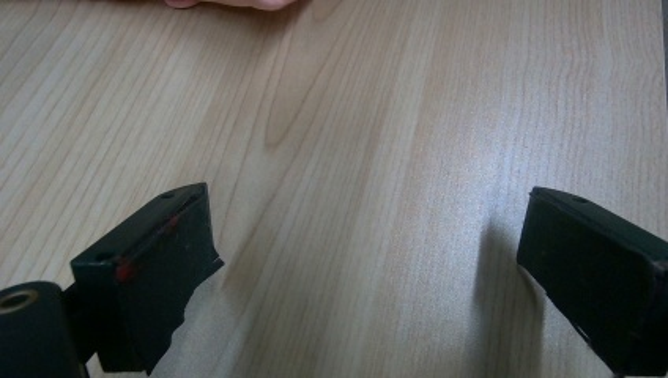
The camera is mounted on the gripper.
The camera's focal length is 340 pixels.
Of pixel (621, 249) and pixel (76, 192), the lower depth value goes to pixel (621, 249).
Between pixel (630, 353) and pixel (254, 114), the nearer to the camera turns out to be pixel (630, 353).
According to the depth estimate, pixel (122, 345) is 0.06 m from the camera.
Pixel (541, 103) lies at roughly 0.12 m from the camera.
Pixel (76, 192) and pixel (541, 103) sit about 0.16 m from each other.
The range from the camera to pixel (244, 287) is 0.10 m.
